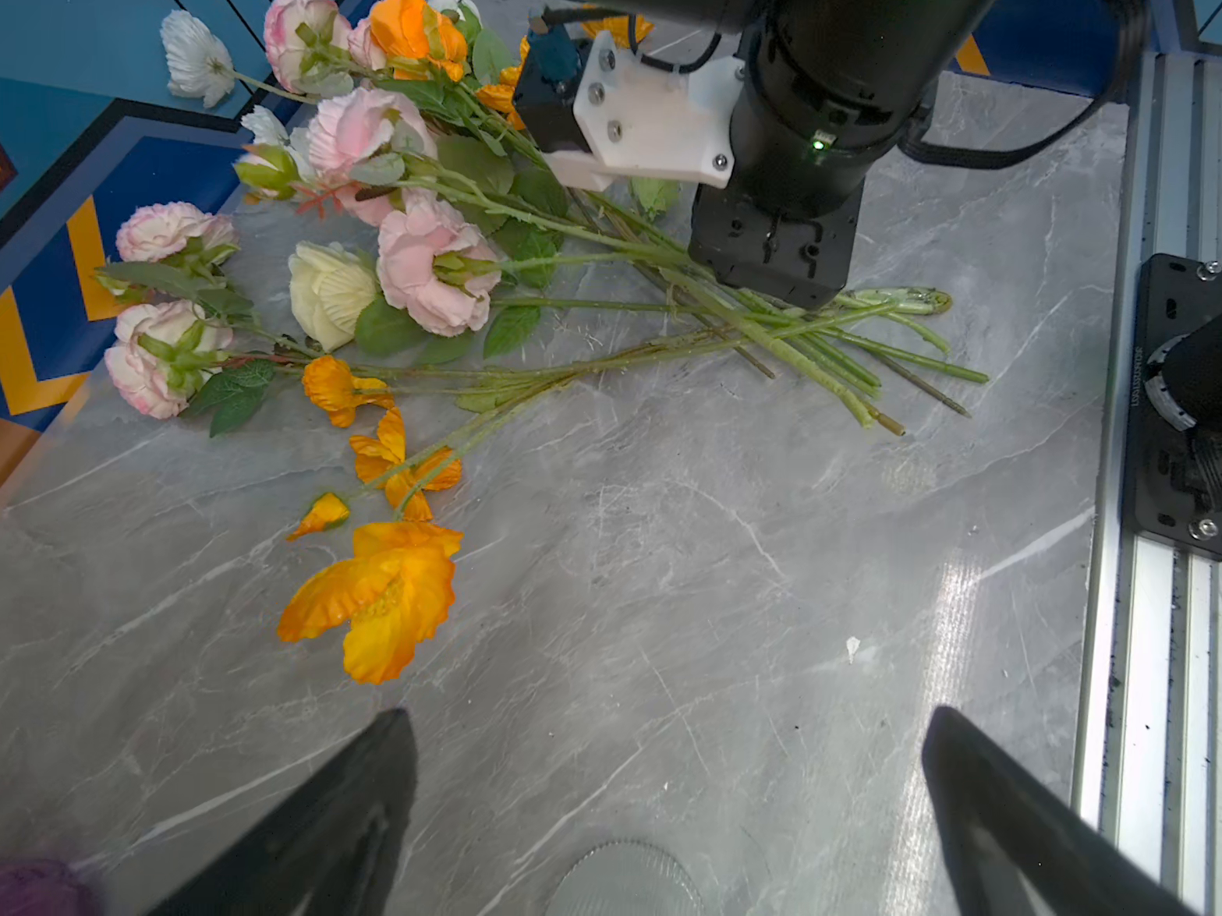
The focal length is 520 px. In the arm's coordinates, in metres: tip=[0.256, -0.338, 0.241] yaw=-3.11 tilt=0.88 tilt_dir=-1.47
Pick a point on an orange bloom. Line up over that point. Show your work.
Orange bloom: pixel (385, 589)
Spot straight below the gripper: (697, 702)
Error right in the picture ≈ -0.114 m
Error up in the picture ≈ 0.041 m
Picture right, in the arm's axes = (cos(yaw), sin(yaw)) = (cos(-3.11), sin(-3.11)) = (-1.000, -0.032)
Picture up, in the arm's axes = (-sin(yaw), cos(yaw)) = (0.032, -1.000)
Move = error right × picture right + error up × picture up = -0.114 × (-1.000, -0.032) + 0.041 × (0.032, -1.000) = (0.115, -0.037) m
Target = tip + move = (0.256, -0.338) + (0.115, -0.037) = (0.371, -0.375) m
Length of the move = √(0.115² + (-0.037)²) = 0.121 m
Lined up before the move (within 0.02 m)? 0.121 ≥ 0.02, so no
